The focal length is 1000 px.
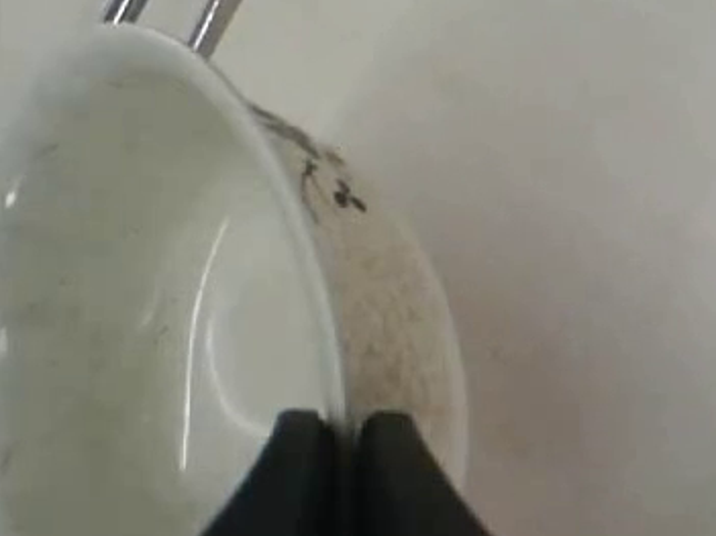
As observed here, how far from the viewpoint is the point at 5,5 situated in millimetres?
323

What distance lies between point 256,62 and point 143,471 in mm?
124

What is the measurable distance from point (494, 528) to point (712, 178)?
9.2cm

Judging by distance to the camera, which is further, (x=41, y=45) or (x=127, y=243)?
(x=41, y=45)

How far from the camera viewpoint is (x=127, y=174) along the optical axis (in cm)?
19.1

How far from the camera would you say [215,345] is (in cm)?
20.4

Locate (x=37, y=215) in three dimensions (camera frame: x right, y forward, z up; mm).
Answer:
(-61, 191, 10)

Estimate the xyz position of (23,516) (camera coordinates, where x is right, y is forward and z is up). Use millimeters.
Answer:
(-64, 191, -47)

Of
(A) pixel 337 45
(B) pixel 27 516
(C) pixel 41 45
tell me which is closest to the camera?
(B) pixel 27 516

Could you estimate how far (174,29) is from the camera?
28.9cm

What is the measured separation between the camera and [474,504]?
0.236 m

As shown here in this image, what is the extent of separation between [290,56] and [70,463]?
0.415ft

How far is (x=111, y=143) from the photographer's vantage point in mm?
186

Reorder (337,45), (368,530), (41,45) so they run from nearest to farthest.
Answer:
(368,530) < (337,45) < (41,45)

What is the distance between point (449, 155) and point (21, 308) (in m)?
0.108

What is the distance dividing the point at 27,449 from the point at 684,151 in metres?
0.150

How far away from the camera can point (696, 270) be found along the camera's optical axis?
21.8cm

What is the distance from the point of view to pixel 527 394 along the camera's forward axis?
23.1cm

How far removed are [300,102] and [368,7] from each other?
31mm

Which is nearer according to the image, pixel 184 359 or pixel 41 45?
pixel 184 359

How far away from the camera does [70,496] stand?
196mm

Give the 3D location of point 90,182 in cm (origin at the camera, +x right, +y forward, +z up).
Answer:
(-5.1, 19.0, 1.6)

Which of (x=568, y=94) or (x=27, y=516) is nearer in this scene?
(x=27, y=516)
